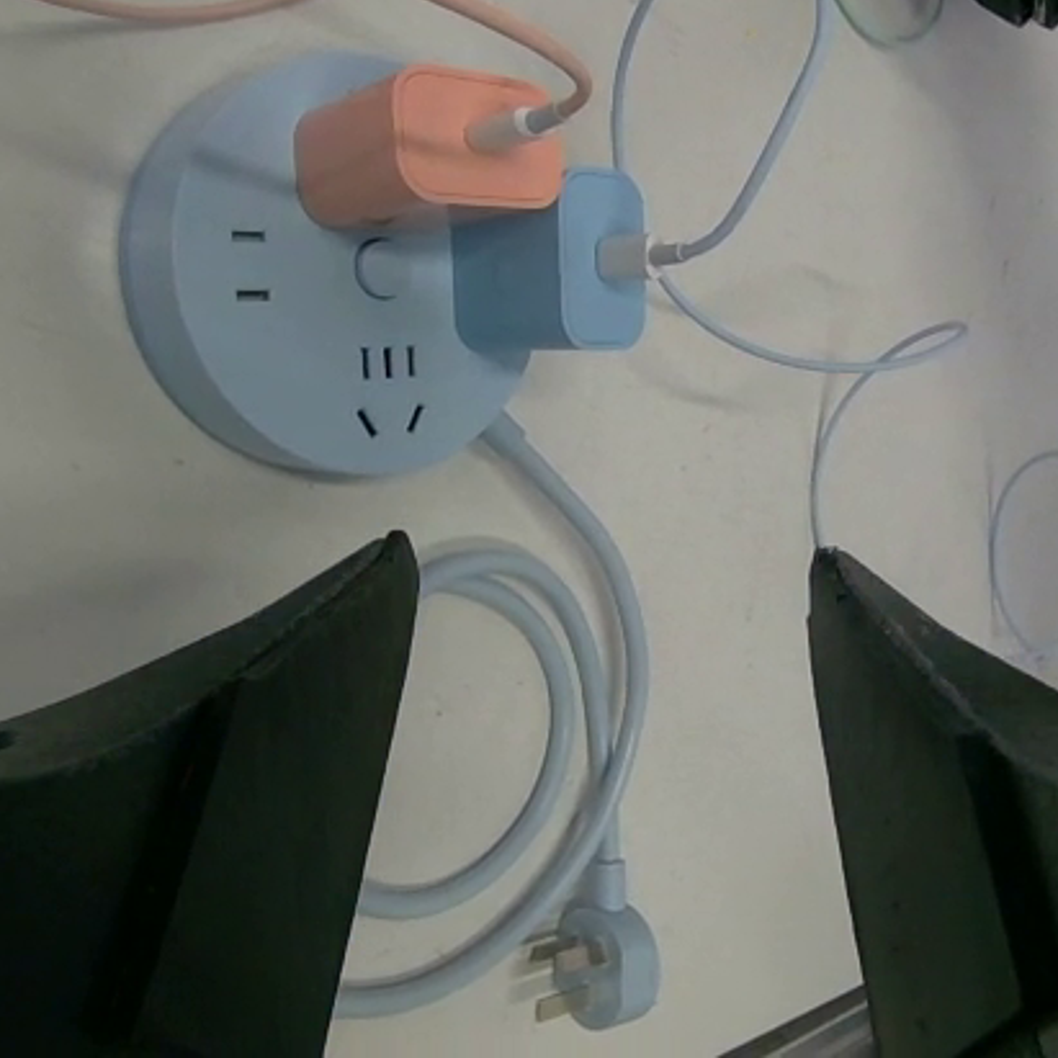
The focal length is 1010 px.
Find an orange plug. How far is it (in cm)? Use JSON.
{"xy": [382, 158], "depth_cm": 19.9}
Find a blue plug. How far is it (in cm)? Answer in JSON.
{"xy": [531, 292], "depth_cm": 23.6}
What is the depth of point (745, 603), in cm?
40.0
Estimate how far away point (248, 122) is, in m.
0.216
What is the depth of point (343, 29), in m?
0.262
